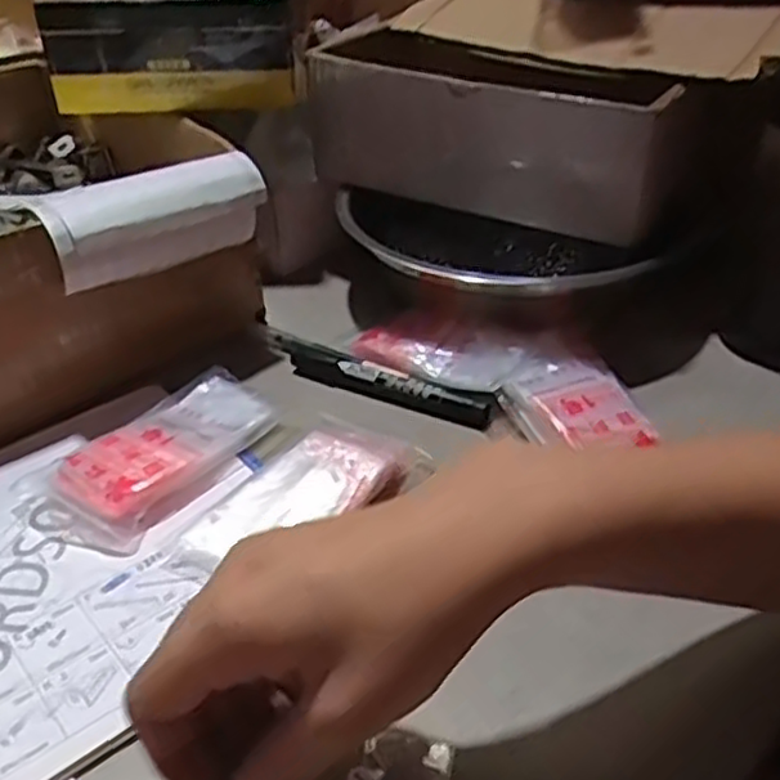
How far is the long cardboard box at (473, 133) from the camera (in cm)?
56.4
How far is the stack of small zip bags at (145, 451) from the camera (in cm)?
45.9
